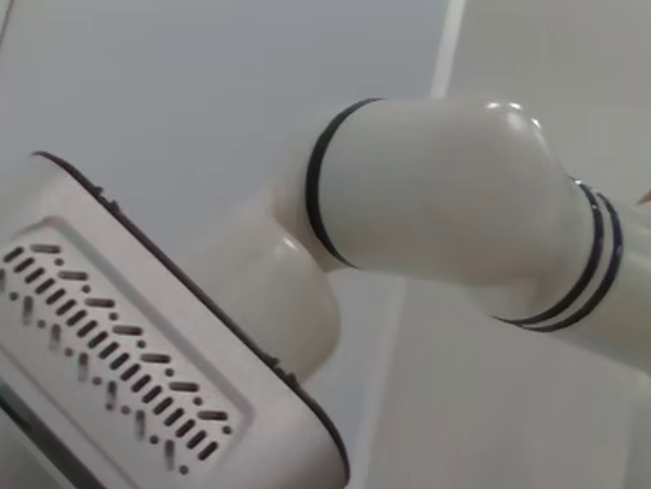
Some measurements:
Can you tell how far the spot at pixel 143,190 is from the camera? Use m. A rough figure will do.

0.91 meters

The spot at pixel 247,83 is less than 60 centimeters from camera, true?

no

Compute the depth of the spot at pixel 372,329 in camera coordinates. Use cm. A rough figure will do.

85 centimeters

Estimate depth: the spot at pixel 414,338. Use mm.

1909 millimeters

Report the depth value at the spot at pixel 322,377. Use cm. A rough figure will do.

85 centimeters

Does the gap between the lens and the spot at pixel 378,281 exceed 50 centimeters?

yes

